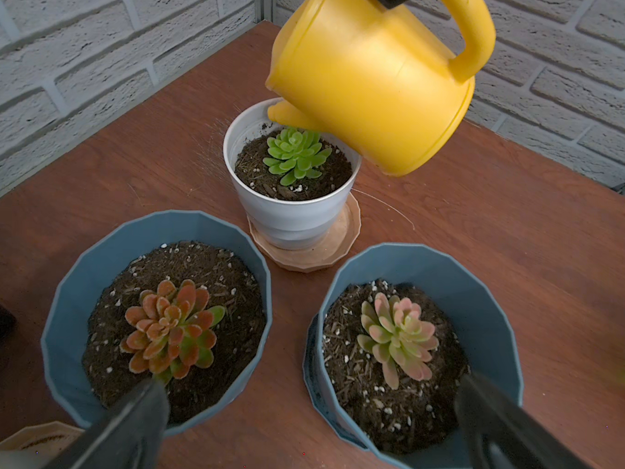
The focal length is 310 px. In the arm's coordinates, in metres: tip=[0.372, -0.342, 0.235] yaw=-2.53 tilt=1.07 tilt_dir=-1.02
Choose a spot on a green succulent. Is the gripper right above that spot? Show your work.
Green succulent: pixel (294, 154)
Where the gripper would land: (285, 420)
Error right in the picture ≈ -0.007 m, after correcting for the viewing angle (in raw pixels, the point is right of the landing spot)
Error up in the picture ≈ 0.205 m
Picture right, in the arm's axes = (cos(yaw), sin(yaw)) = (cos(-2.53), sin(-2.53)) = (-0.819, -0.574)
Picture up, in the arm's axes = (-sin(yaw), cos(yaw)) = (0.574, -0.819)
Move = error right × picture right + error up × picture up = -0.007 × (-0.819, -0.574) + 0.205 × (0.574, -0.819) = (0.123, -0.164) m
New position = tip + move = (0.372, -0.342) + (0.123, -0.164) = (0.495, -0.506) m
Distance to move = √(0.123² + (-0.164)²) = 0.205 m
Lined up (within 0.02 m)? 0.205 ≥ 0.02, so no
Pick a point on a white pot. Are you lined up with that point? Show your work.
White pot: pixel (290, 208)
Where the gripper would land: (285, 420)
Error right in the picture ≈ -0.007 m
Error up in the picture ≈ 0.142 m
Picture right, in the arm's axes = (cos(yaw), sin(yaw)) = (cos(-2.53), sin(-2.53)) = (-0.819, -0.574)
Picture up, in the arm's axes = (-sin(yaw), cos(yaw)) = (0.574, -0.819)
Move = error right × picture right + error up × picture up = -0.007 × (-0.819, -0.574) + 0.142 × (0.574, -0.819) = (0.087, -0.112) m
New position = tip + move = (0.372, -0.342) + (0.087, -0.112) = (0.459, -0.454) m
Distance to move = √(0.087² + (-0.112)²) = 0.142 m
Lined up (within 0.02 m)? 0.142 ≥ 0.02, so no
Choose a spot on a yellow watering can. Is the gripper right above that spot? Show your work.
Yellow watering can: pixel (368, 84)
Where the gripper would land: (285, 420)
Error right in the picture ≈ 0.035 m
Error up in the picture ≈ 0.159 m
Picture right, in the arm's axes = (cos(yaw), sin(yaw)) = (cos(-2.53), sin(-2.53)) = (-0.819, -0.574)
Picture up, in the arm's axes = (-sin(yaw), cos(yaw)) = (0.574, -0.819)
Move = error right × picture right + error up × picture up = 0.035 × (-0.819, -0.574) + 0.159 × (0.574, -0.819) = (0.063, -0.150) m
New position = tip + move = (0.372, -0.342) + (0.063, -0.150) = (0.435, -0.492) m
Distance to move = √(0.063² + (-0.150)²) = 0.163 m
Lined up (within 0.02 m)? 0.163 ≥ 0.02, so no
